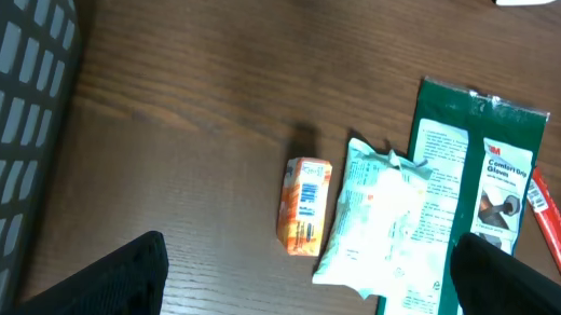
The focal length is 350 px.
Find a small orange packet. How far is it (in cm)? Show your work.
Position in the image: (308, 172)
Opposite edges: (296, 255), (310, 157)
Span in pixels = √((310 − 296)² + (255 − 157)²) = 99 px
Real span ≈ 7.5 cm
Depth = focal length × real span / span in pixels = 350 × 7.5 / 99 = 26.5 cm
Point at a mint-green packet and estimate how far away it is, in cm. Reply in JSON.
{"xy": [475, 137], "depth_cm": 35.4}
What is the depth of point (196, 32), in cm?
32.4
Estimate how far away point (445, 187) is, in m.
0.339
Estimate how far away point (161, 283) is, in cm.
9.4
